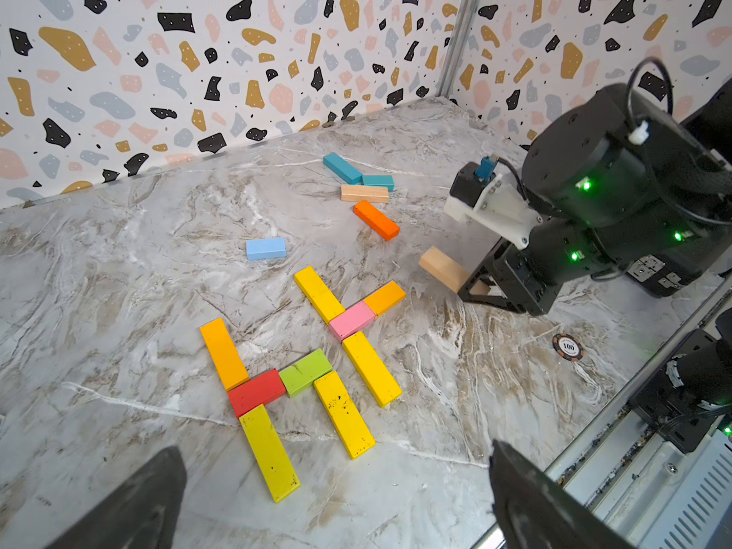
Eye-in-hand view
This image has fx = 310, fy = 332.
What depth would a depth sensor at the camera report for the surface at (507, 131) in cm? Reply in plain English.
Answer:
The depth at the surface at (507, 131) is 85 cm.
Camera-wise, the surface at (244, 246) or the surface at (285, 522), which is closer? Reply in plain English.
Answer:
Comparing the surface at (244, 246) and the surface at (285, 522), the smaller distance from the camera belongs to the surface at (285, 522).
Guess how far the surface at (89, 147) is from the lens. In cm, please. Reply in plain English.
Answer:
The z-distance from the camera to the surface at (89, 147) is 49 cm.
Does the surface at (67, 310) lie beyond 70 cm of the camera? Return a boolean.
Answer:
False
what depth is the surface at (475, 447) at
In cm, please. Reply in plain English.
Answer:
The picture puts the surface at (475, 447) at a depth of 36 cm.
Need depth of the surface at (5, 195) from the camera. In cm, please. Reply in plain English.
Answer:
The z-distance from the camera to the surface at (5, 195) is 45 cm.
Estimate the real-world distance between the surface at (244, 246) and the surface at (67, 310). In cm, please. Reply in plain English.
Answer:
Straight-line distance, the surface at (244, 246) to the surface at (67, 310): 24 cm.
